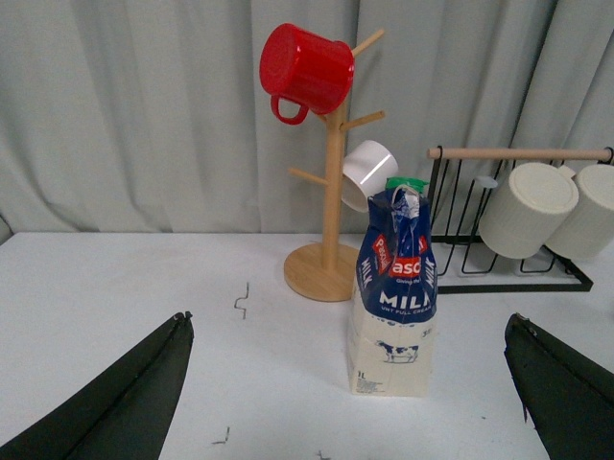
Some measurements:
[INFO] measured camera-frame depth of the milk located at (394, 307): 295 mm.
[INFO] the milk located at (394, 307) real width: 74 mm.
